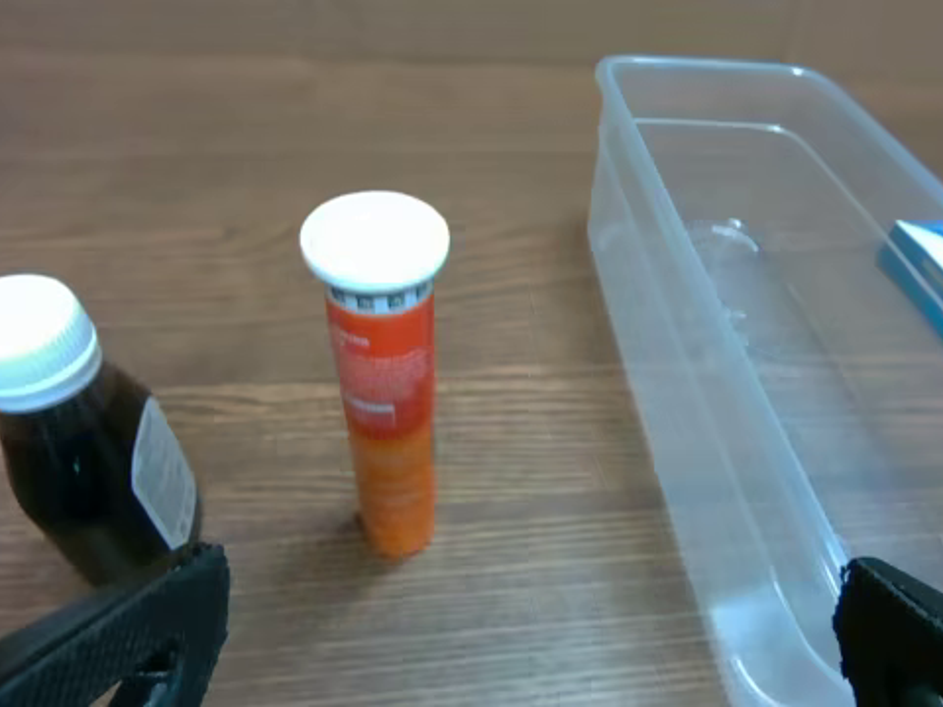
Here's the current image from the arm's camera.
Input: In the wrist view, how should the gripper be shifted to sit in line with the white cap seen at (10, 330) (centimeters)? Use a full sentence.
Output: To line the gripper up with the white cap seen at (10, 330), it should move 12.2 cm left and 1.2 cm up.
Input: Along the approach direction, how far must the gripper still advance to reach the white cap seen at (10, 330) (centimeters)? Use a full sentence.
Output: To be level with the white cap seen at (10, 330), the gripper must still advance 6.5 cm.
